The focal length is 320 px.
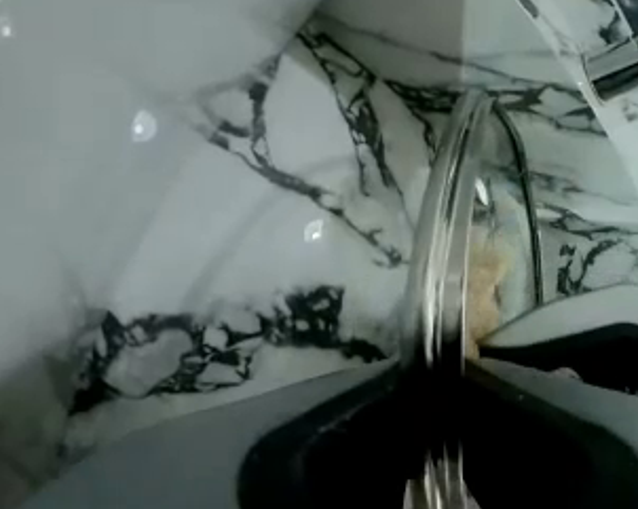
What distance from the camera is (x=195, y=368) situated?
17.7 centimetres

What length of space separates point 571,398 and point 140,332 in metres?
0.186

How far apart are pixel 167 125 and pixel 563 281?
0.435m

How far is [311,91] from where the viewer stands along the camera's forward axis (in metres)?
0.218

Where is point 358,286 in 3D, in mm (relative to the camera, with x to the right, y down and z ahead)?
(26, 22, 220)

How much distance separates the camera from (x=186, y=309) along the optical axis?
178 mm

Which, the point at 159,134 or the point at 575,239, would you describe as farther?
the point at 575,239

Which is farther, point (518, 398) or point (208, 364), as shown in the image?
point (208, 364)

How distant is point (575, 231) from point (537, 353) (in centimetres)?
30.7

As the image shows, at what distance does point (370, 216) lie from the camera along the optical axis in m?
0.229

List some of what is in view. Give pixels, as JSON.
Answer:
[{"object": "glass pot lid", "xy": [446, 229]}, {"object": "marble-patterned sink", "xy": [72, 89]}]

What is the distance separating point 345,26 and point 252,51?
7.6 centimetres

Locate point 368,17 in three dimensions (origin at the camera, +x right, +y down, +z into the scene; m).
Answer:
(0.026, -0.170, 0.193)

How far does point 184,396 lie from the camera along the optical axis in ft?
0.567

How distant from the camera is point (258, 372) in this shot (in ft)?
0.622

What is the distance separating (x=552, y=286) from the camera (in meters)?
0.330

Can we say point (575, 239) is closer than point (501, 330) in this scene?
No

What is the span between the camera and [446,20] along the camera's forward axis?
164mm
